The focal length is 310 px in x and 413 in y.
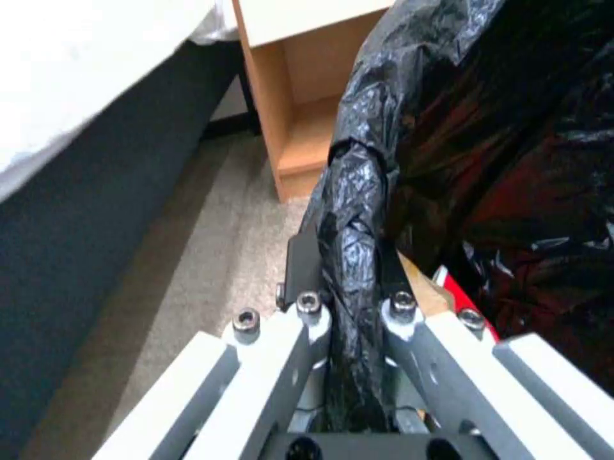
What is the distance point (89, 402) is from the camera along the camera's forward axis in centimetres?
54.0

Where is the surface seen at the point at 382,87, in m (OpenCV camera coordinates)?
(0.027, -0.038, 0.112)

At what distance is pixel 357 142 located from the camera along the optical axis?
0.108m

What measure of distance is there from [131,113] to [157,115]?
61 mm

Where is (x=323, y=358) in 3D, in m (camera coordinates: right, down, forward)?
(0.005, 0.030, 0.097)

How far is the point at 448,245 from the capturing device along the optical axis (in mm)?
226

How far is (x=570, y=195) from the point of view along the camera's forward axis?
194mm

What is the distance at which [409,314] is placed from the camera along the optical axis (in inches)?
3.69

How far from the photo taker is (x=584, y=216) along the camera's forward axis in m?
0.195

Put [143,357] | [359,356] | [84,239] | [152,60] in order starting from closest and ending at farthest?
[359,356]
[84,239]
[152,60]
[143,357]

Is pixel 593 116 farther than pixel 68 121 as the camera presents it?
No

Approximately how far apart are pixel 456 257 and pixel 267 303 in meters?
0.418

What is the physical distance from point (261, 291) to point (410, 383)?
1.772 ft

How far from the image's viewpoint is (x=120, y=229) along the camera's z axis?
1.284ft

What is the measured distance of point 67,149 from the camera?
1.063 ft

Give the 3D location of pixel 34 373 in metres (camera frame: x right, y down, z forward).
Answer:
(-0.247, 0.099, 0.281)

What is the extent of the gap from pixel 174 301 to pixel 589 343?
645mm

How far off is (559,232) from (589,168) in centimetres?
3.6

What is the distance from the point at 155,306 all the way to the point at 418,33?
2.195ft

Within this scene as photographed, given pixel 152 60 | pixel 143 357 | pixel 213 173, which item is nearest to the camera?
pixel 152 60

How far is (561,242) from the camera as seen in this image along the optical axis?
0.206 metres

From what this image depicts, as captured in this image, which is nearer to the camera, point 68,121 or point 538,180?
point 538,180

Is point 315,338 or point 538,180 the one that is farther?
point 538,180
